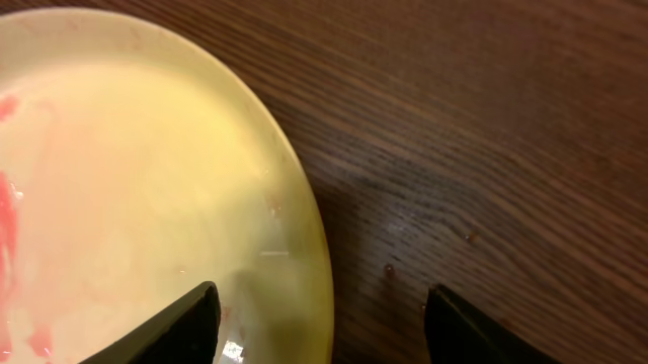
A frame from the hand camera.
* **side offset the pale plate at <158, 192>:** Left: 6.5 centimeters
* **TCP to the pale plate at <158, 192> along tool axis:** 4.5 centimeters
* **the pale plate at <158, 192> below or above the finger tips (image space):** Above
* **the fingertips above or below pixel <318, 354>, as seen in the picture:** Above
